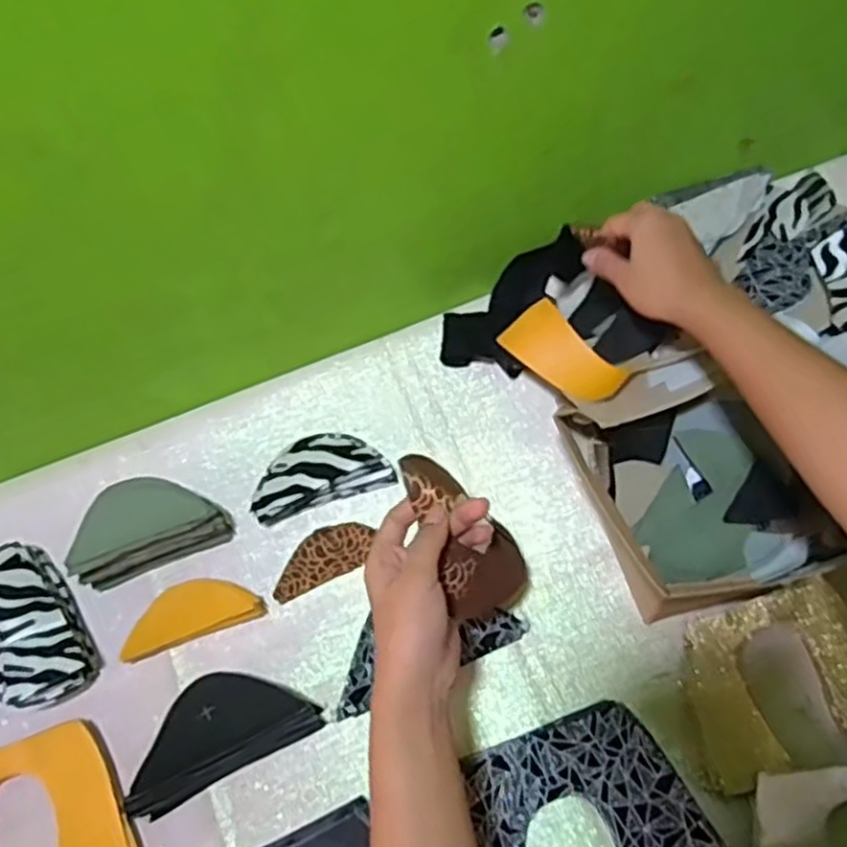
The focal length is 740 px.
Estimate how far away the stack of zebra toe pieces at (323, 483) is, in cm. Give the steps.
Opposite edges: (250, 512), (392, 464)
True size ≈ 12.7 cm
Size in the image = √((392 − 250)² + (512 − 464)²) = 150 px
Depth = focal length × true size / size in the image = 740 × 12.7 / 150 = 62.7 cm
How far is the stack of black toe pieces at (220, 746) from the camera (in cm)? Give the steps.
Opposite edges: (126, 811), (320, 705)
True size ≈ 16.6 cm
Size in the image = √((320 − 126)² + (811 − 705)²) = 221 px
Depth = focal length × true size / size in the image = 740 × 16.6 / 221 = 55.6 cm
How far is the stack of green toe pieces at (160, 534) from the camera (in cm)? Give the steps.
Opposite edges: (67, 572), (224, 508)
True size ≈ 13.7 cm
Size in the image = √((224 − 67)² + (572 − 508)²) = 170 px
Depth = focal length × true size / size in the image = 740 × 13.7 / 170 = 59.6 cm
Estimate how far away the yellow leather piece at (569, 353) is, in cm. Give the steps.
Opposite edges: (519, 316), (607, 400)
True size ≈ 9.7 cm
Size in the image = √((607 − 519)² + (400 − 316)²) = 122 px
Depth = focal length × true size / size in the image = 740 × 9.7 / 122 = 58.8 cm
